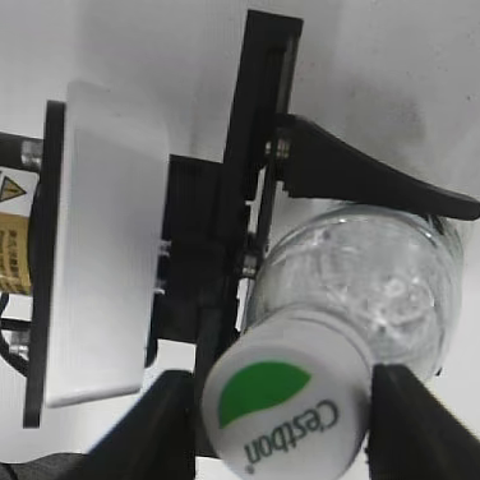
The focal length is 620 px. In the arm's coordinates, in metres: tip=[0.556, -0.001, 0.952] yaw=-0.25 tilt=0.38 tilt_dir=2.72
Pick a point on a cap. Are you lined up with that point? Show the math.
Cap: pixel (286, 406)
Where the gripper would land: (286, 408)
Offset right in the image ≈ 0.000 m
Offset up in the image ≈ 0.001 m
Image right, in the arm's axes = (cos(yaw), sin(yaw)) = (cos(-0.25), sin(-0.25)) = (0.969, -0.247)
Image up, in the arm's axes = (-sin(yaw), cos(yaw)) = (0.247, 0.969)
Move = offset right × image right + offset up × image up = 0.000 × (0.969, -0.247) + 0.001 × (0.247, 0.969) = (0.000, 0.001) m
New position = tip + move = (0.556, -0.001) + (0.000, 0.001) = (0.556, 0.000) m
Distance to move = √(0.000² + 0.001²) = 0.001 m
Lined up (within 0.02 m)? 0.001 < 0.02, so yes
